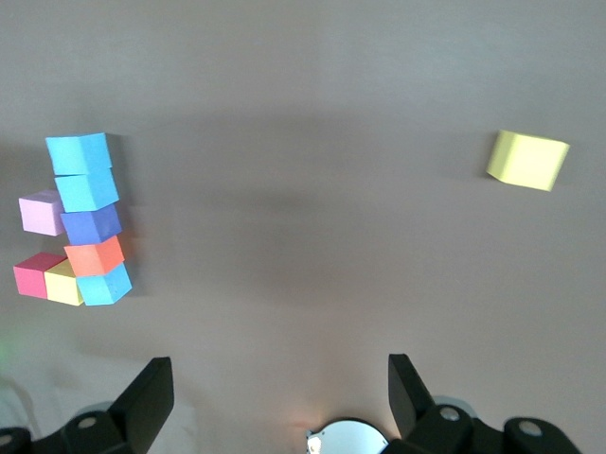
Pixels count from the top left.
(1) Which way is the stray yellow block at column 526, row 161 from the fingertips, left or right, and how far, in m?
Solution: right: 0.296 meters
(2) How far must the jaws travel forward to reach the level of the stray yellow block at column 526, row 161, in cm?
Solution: ~31.2 centimeters
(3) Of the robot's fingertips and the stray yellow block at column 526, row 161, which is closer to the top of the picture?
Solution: the stray yellow block at column 526, row 161
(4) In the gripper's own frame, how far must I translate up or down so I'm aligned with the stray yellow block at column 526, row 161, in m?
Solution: up: 0.110 meters
